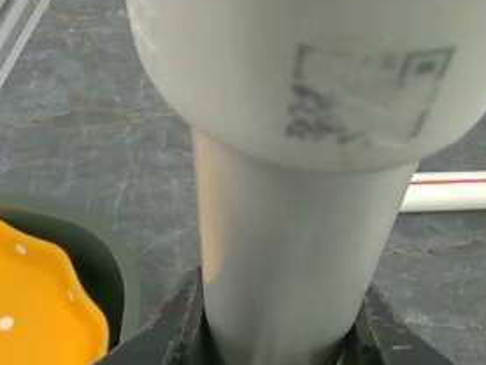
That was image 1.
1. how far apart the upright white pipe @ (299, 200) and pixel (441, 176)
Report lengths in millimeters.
389 mm.
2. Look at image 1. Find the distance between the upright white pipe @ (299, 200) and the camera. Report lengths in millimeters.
75 mm.
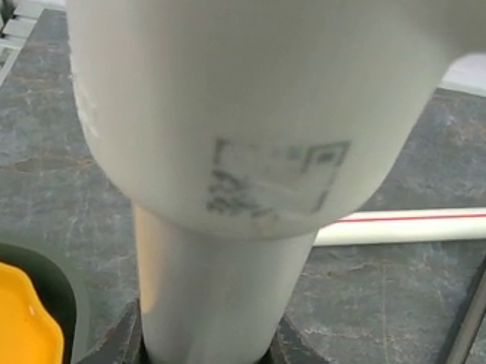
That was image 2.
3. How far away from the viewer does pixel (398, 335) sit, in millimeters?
420 mm.
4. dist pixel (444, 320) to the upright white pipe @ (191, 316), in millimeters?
383 mm.
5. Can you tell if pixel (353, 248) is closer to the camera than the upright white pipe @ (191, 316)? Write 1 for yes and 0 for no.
0
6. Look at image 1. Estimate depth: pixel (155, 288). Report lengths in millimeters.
422 mm.
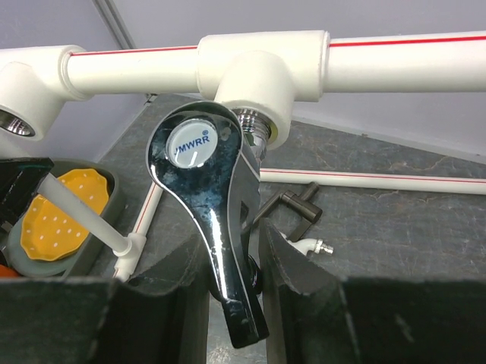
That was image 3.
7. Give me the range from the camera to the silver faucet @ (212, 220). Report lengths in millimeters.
88 mm.
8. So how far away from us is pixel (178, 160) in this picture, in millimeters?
89 mm.
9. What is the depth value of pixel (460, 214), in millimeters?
470 mm.
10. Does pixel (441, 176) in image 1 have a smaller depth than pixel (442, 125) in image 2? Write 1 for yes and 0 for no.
1
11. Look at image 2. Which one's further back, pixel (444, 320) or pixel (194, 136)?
Pixel (444, 320).
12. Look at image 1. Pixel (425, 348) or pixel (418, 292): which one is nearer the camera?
Pixel (425, 348).
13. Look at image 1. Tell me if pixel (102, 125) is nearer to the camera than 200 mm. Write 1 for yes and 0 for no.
0
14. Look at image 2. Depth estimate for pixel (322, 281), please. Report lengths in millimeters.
440 mm.
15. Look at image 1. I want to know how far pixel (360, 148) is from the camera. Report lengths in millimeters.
65 mm.
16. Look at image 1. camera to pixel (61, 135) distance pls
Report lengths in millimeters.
482 mm.
